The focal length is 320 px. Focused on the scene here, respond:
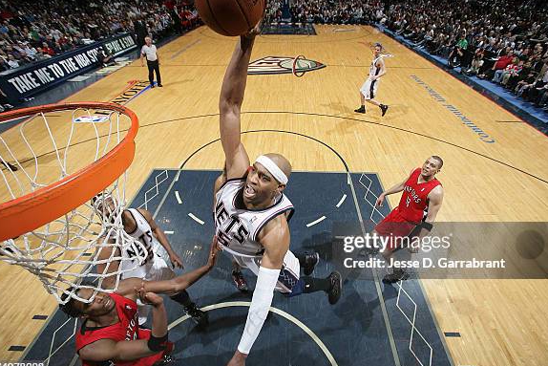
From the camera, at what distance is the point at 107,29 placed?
55.9 ft

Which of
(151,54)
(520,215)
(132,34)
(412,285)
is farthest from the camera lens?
(132,34)

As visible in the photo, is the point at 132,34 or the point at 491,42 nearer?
the point at 491,42

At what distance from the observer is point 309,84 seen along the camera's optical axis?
37.1 ft

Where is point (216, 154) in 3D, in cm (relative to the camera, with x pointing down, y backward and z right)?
(-60, -679, -121)

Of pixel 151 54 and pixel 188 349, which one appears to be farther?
pixel 151 54

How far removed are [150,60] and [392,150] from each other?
778 cm

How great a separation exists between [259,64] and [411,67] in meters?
6.53

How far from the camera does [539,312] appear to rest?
3.66m

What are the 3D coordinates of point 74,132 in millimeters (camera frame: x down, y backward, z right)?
(-1212, -7824, -4775)

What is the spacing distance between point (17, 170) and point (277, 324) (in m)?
5.96

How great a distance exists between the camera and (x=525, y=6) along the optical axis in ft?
67.2

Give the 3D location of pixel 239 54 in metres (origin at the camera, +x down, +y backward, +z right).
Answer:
(-0.96, -2.42, -0.26)

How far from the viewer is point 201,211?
510 cm

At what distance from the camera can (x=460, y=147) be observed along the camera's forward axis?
716cm

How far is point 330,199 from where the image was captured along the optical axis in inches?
212

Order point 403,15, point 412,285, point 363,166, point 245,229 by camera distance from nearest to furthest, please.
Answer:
point 245,229 < point 412,285 < point 363,166 < point 403,15

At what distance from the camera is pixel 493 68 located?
38.5 ft

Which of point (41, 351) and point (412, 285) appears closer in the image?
point (41, 351)

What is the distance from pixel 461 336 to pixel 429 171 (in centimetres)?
180

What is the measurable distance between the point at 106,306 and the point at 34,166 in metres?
5.54

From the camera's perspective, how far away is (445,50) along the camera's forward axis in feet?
50.7

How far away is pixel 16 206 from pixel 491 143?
8.59m
